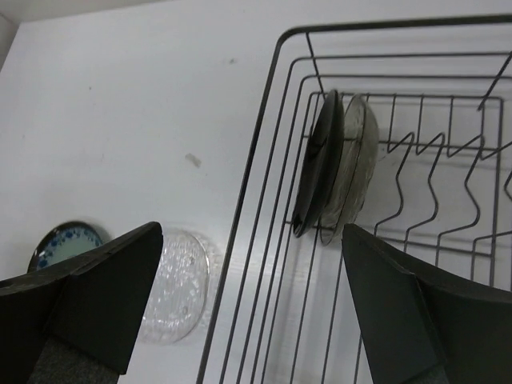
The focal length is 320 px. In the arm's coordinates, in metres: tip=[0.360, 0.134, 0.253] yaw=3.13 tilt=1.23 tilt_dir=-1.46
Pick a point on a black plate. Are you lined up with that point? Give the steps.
Black plate: at (324, 148)
Spot straight below the gripper: (326, 270)
Error right in the picture ≈ 0.025 m
Error up in the picture ≈ 0.083 m
Picture right, in the arm's axes = (cos(yaw), sin(yaw)) = (cos(3.13), sin(3.13)) = (-1.000, 0.012)
Picture up, in the arm's axes = (-sin(yaw), cos(yaw)) = (-0.012, -1.000)
Move = error right * picture right + error up * picture up = 0.025 * (-1.000, 0.012) + 0.083 * (-0.012, -1.000) = (-0.026, -0.083) m
Target = tip + move = (0.360, 0.134) + (-0.026, -0.083) = (0.334, 0.051) m
Length of the move = sqrt((-0.026)^2 + (-0.083)^2) = 0.087 m
Lined up (within 0.02 m)? 0.087 >= 0.02, so no
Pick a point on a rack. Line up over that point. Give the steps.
Rack: at (438, 202)
Spot straight below the gripper: (326, 270)
Error right in the picture ≈ 0.125 m
Error up in the picture ≈ 0.068 m
Picture right, in the arm's axes = (cos(yaw), sin(yaw)) = (cos(3.13), sin(3.13)) = (-1.000, 0.012)
Picture up, in the arm's axes = (-sin(yaw), cos(yaw)) = (-0.012, -1.000)
Move = error right * picture right + error up * picture up = 0.125 * (-1.000, 0.012) + 0.068 * (-0.012, -1.000) = (-0.126, -0.067) m
Target = tip + move = (0.360, 0.134) + (-0.126, -0.067) = (0.234, 0.067) m
Length of the move = sqrt((-0.126)^2 + (-0.067)^2) = 0.143 m
Already lined up (within 0.02 m)? 0.143 >= 0.02, so no
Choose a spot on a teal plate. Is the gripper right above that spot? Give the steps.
Teal plate: at (72, 239)
Spot straight below the gripper: (326, 270)
Error right in the picture ≈ -0.383 m
Error up in the picture ≈ 0.053 m
Picture right, in the arm's axes = (cos(yaw), sin(yaw)) = (cos(3.13), sin(3.13)) = (-1.000, 0.012)
Picture up, in the arm's axes = (-sin(yaw), cos(yaw)) = (-0.012, -1.000)
Move = error right * picture right + error up * picture up = -0.383 * (-1.000, 0.012) + 0.053 * (-0.012, -1.000) = (0.382, -0.058) m
Target = tip + move = (0.360, 0.134) + (0.382, -0.058) = (0.742, 0.076) m
Length of the move = sqrt(0.382^2 + (-0.058)^2) = 0.386 m
Lined up (within 0.02 m)? 0.386 >= 0.02, so no
